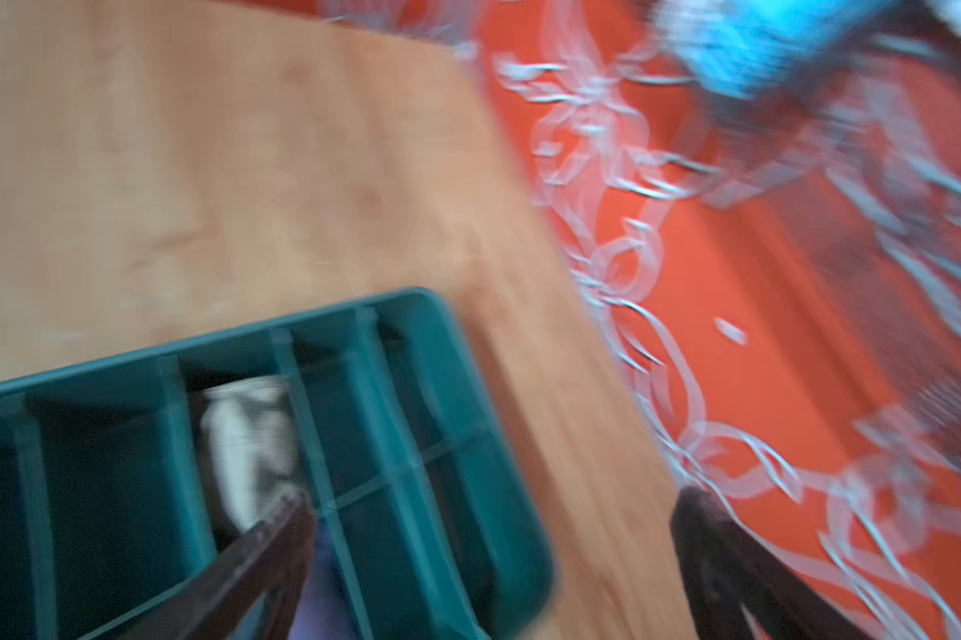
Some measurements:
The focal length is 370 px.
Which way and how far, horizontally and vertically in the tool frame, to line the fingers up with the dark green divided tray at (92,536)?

left by 246 mm; down by 140 mm

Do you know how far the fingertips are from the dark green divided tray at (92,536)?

295 mm

